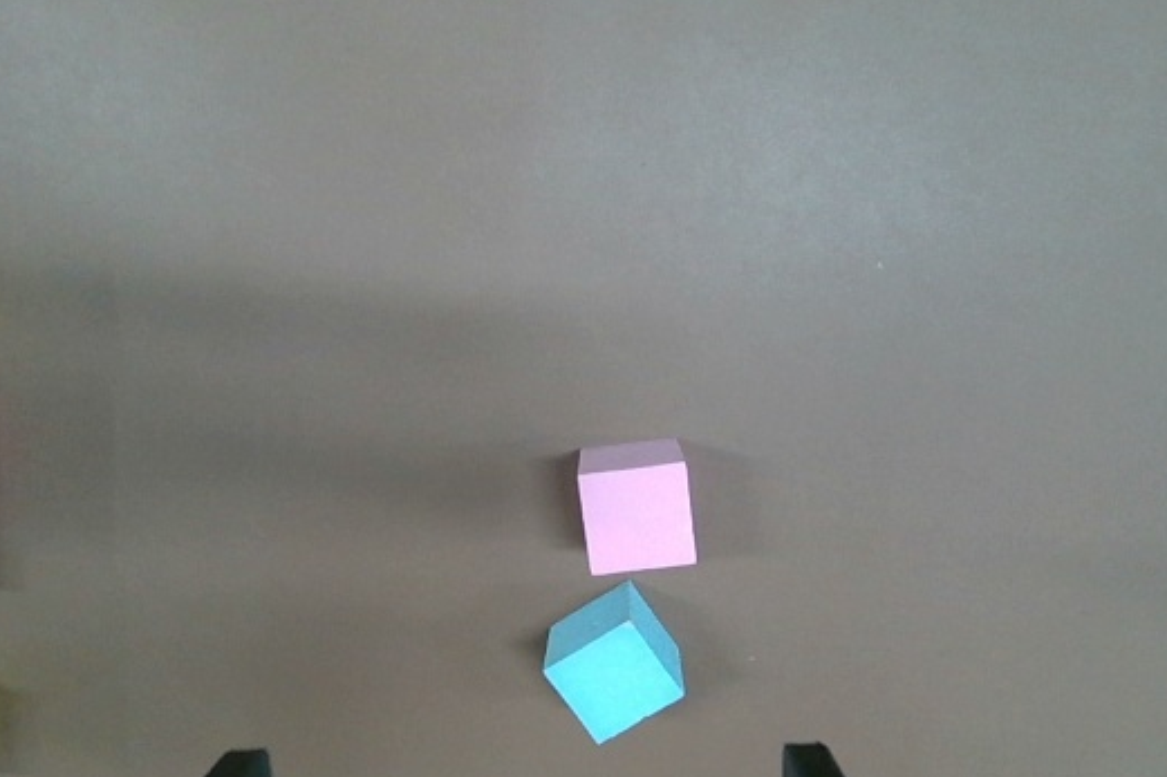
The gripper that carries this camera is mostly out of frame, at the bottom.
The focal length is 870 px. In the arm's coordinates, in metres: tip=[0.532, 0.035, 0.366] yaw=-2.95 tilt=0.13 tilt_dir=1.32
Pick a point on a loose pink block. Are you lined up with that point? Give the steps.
Loose pink block: pixel (639, 509)
Where the gripper would land: (596, 396)
Offset right in the picture: about 0.026 m
Offset up in the picture: about -0.051 m
Picture right, in the arm's axes = (cos(yaw), sin(yaw)) = (cos(-2.95), sin(-2.95)) = (-0.982, -0.190)
Picture up, in the arm's axes = (-sin(yaw), cos(yaw)) = (0.190, -0.982)
Move = offset right * picture right + offset up * picture up = 0.026 * (-0.982, -0.190) + (-0.051) * (0.190, -0.982) = (-0.035, 0.045) m
New position = tip + move = (0.532, 0.035) + (-0.035, 0.045) = (0.497, 0.080) m
Length of the move = sqrt((-0.035)^2 + 0.045^2) = 0.057 m
Lined up (within 0.02 m)? 0.057 >= 0.02, so no
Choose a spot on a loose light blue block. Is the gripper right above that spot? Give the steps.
Loose light blue block: pixel (617, 666)
Where the gripper would land: (596, 396)
Offset right in the picture: about 0.013 m
Offset up in the picture: about -0.148 m
Picture right, in the arm's axes = (cos(yaw), sin(yaw)) = (cos(-2.95), sin(-2.95)) = (-0.982, -0.190)
Picture up, in the arm's axes = (-sin(yaw), cos(yaw)) = (0.190, -0.982)
Move = offset right * picture right + offset up * picture up = 0.013 * (-0.982, -0.190) + (-0.148) * (0.190, -0.982) = (-0.041, 0.143) m
New position = tip + move = (0.532, 0.035) + (-0.041, 0.143) = (0.491, 0.178) m
Length of the move = sqrt((-0.041)^2 + 0.143^2) = 0.149 m
Lined up (within 0.02 m)? 0.149 >= 0.02, so no
